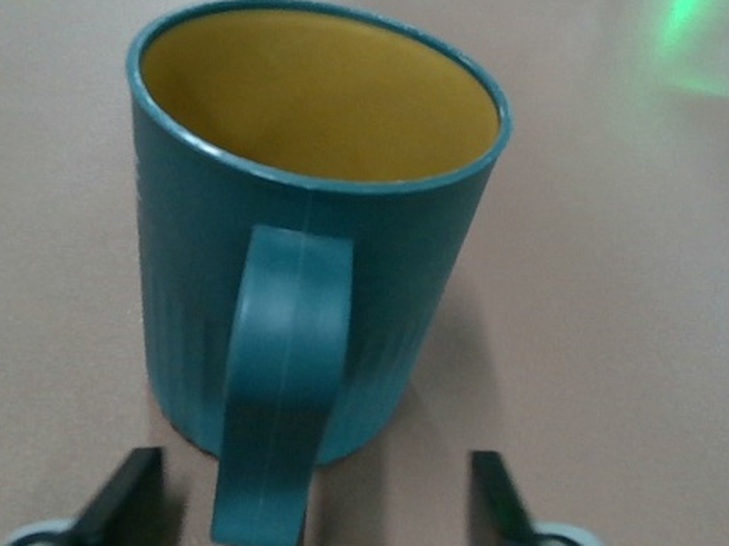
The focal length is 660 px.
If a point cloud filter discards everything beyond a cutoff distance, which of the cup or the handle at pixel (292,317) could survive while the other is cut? the handle
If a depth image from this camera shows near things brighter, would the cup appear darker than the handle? yes
